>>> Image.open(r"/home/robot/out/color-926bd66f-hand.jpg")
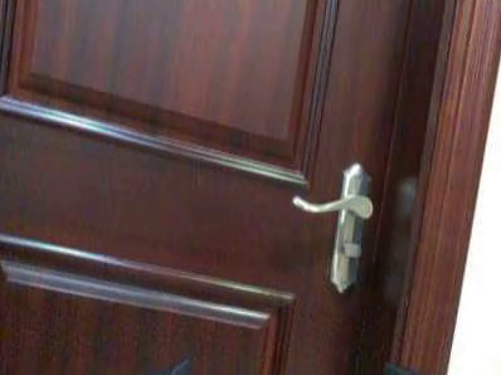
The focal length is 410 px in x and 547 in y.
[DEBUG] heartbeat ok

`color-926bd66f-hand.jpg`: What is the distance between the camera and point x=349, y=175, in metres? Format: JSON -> {"estimate_m": 0.649}
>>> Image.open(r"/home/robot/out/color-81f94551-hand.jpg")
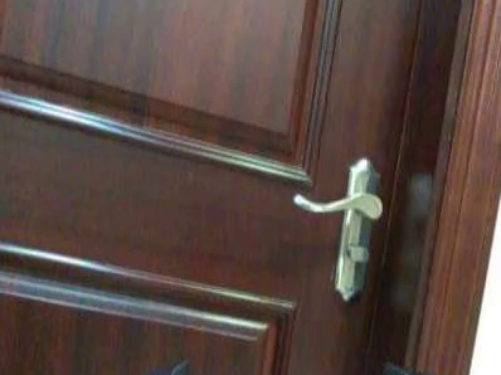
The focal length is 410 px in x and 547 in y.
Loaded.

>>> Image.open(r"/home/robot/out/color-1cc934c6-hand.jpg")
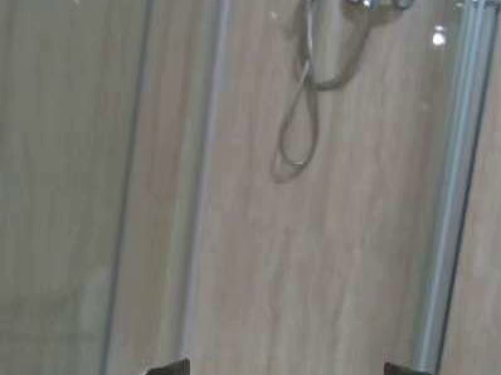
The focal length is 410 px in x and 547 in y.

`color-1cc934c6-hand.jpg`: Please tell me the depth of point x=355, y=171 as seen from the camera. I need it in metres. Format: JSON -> {"estimate_m": 1.279}
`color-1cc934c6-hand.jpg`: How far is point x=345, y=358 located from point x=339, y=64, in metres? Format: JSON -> {"estimate_m": 0.691}
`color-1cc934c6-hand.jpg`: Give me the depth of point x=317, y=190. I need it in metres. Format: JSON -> {"estimate_m": 1.307}
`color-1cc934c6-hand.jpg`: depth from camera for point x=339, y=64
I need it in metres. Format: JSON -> {"estimate_m": 1.322}
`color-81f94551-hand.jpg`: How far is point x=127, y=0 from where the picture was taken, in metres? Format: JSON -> {"estimate_m": 0.550}
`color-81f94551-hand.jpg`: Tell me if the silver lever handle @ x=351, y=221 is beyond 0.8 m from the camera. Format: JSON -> {"estimate": false}
